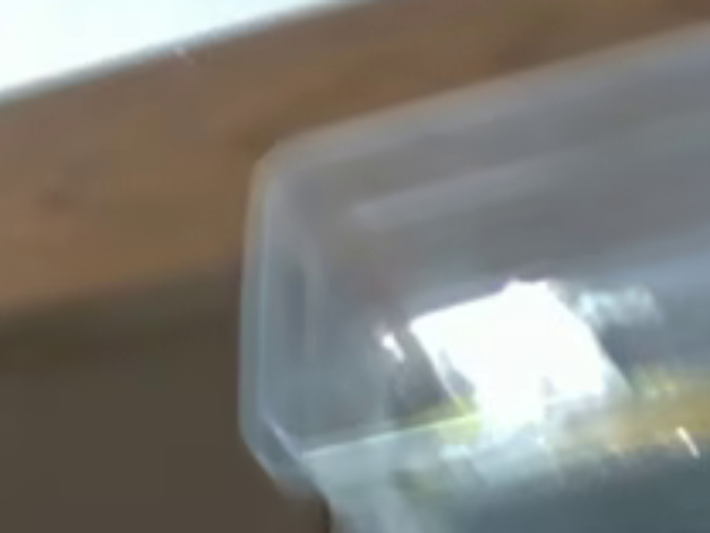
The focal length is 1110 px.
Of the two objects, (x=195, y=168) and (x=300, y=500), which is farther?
(x=195, y=168)

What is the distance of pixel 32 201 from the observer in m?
0.583

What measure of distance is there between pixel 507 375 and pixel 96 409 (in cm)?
17.5

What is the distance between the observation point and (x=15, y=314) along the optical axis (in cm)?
50.9

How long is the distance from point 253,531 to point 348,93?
0.251m

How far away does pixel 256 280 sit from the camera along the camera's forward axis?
326mm

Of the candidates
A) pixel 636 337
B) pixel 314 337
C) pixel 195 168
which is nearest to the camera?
pixel 314 337

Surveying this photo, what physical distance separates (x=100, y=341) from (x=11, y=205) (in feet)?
0.453

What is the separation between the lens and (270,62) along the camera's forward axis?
0.603m

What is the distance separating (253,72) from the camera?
60.3cm

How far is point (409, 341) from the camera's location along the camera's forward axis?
0.411 meters

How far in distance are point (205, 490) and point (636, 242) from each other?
0.599 ft

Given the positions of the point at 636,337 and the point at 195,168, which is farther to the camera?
the point at 195,168

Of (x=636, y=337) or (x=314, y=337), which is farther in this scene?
(x=636, y=337)

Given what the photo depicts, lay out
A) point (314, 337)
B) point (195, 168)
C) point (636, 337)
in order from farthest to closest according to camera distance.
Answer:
point (195, 168), point (636, 337), point (314, 337)

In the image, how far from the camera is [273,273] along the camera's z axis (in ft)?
1.099

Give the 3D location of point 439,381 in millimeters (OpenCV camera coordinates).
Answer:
(32, 42, 399)

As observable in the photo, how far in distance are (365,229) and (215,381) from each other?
107mm

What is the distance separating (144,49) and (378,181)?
0.320 meters

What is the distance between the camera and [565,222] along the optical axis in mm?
384

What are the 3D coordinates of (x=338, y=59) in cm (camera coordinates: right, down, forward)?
(-0.7, -10.7, 58.6)

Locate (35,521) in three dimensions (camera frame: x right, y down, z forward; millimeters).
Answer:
(-120, 97, 427)

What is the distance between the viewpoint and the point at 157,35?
0.640 m
